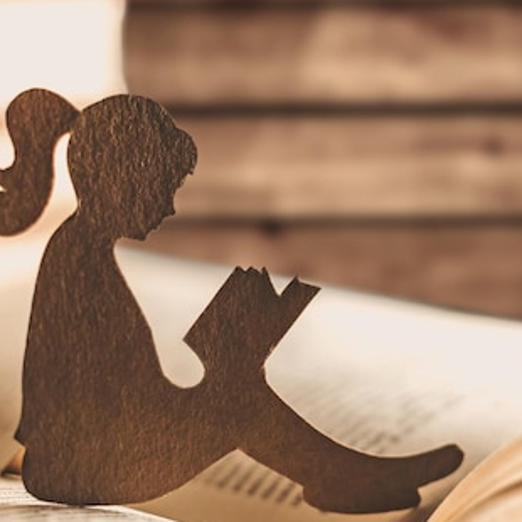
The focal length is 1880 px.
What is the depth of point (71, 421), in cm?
32.0
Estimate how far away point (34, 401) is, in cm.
32.2
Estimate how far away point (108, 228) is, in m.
0.32
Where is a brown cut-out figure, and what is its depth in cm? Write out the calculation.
Location: (111, 342)
Opposite edges: (7, 113), (337, 511)
Apparent size = √((337 − 7)² + (511 − 113)²) = 517 px
Real size ≈ 8.8 cm
Depth = focal length × real size / apparent size = 1880 × 8.8 / 517 = 32.0 cm
